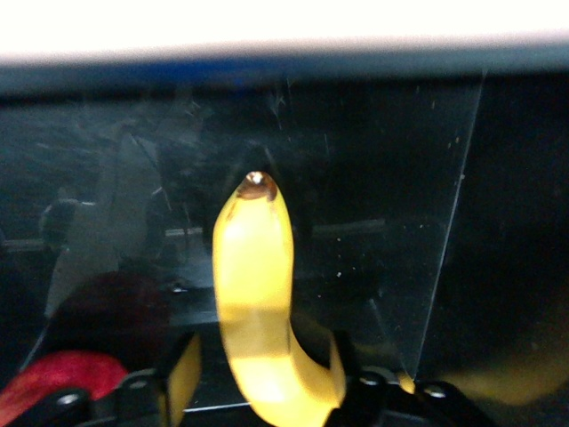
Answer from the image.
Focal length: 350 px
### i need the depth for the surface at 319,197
About 16.6 centimeters.

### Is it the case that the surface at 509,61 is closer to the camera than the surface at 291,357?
Yes.

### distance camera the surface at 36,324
About 18.5 centimeters.

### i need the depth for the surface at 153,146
About 14.7 centimeters.

